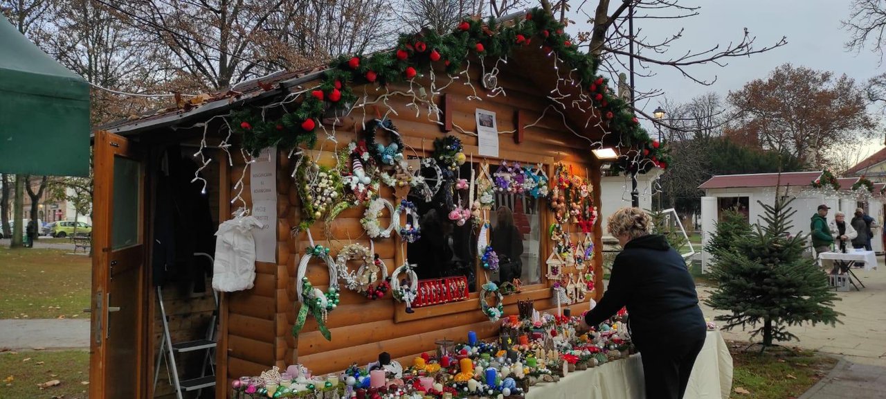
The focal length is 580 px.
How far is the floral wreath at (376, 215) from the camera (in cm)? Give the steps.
Opposite edges: (379, 197), (379, 238)
Real size ~ 29.8 cm
Size in the image = 238 - 197 = 41 px
Distance from the camera = focal length * real size / size in the image = 580 * 29.8 / 41 = 421.6 cm
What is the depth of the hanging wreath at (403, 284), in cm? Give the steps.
Opposite edges: (407, 261), (405, 312)
Real size ~ 39.1 cm
Size in the image = sqrt((407 - 405)**2 + (312 - 261)**2) = 51 px
Distance from the camera = focal length * real size / size in the image = 580 * 39.1 / 51 = 444.7 cm
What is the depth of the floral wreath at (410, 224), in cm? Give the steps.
Opposite edges: (408, 200), (408, 243)
Real size ~ 33.1 cm
Size in the image = 243 - 200 = 43 px
Distance from the camera = focal length * real size / size in the image = 580 * 33.1 / 43 = 446.5 cm
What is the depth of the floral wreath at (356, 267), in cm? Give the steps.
Opposite edges: (358, 242), (357, 292)
Real size ~ 35.2 cm
Size in the image = sqrt((358 - 357)**2 + (292 - 242)**2) = 50 px
Distance from the camera = focal length * real size / size in the image = 580 * 35.2 / 50 = 408.3 cm
